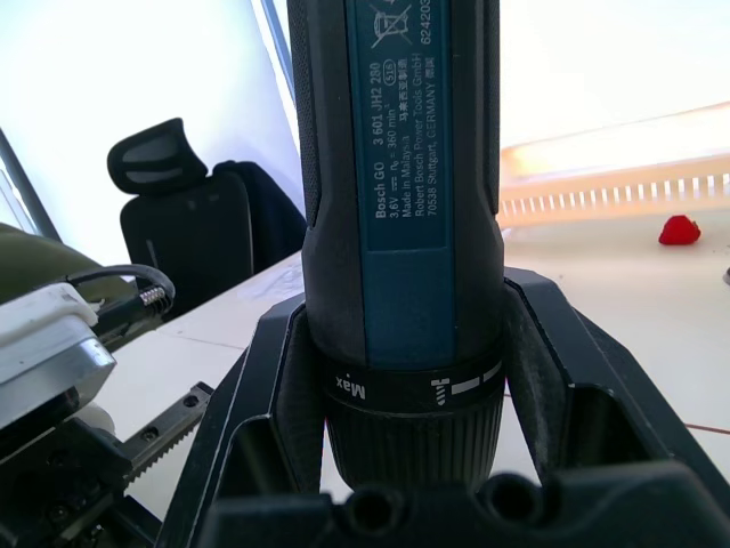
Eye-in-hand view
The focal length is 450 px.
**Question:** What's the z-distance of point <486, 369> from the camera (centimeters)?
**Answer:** 7.8 cm

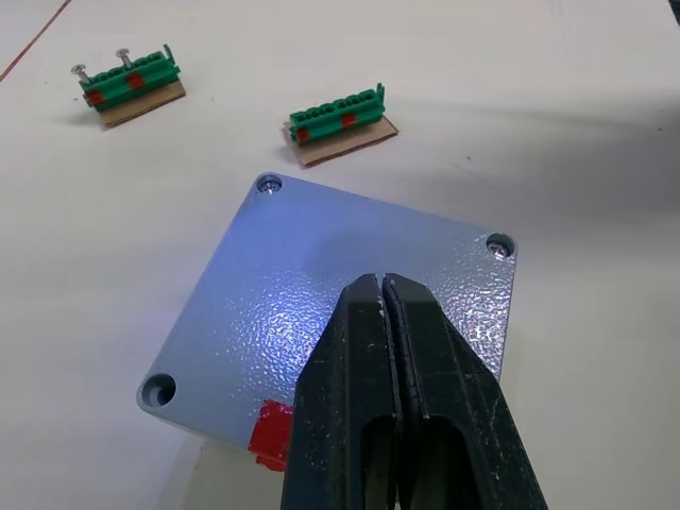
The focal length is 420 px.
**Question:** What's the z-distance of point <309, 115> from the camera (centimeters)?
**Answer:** 18.9 cm

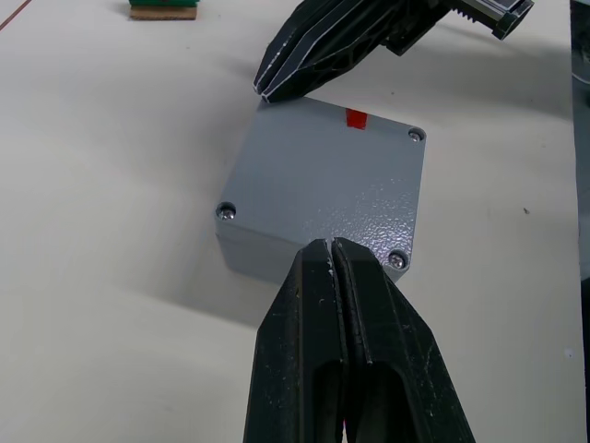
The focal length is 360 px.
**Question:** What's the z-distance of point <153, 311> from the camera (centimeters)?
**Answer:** 17.2 cm

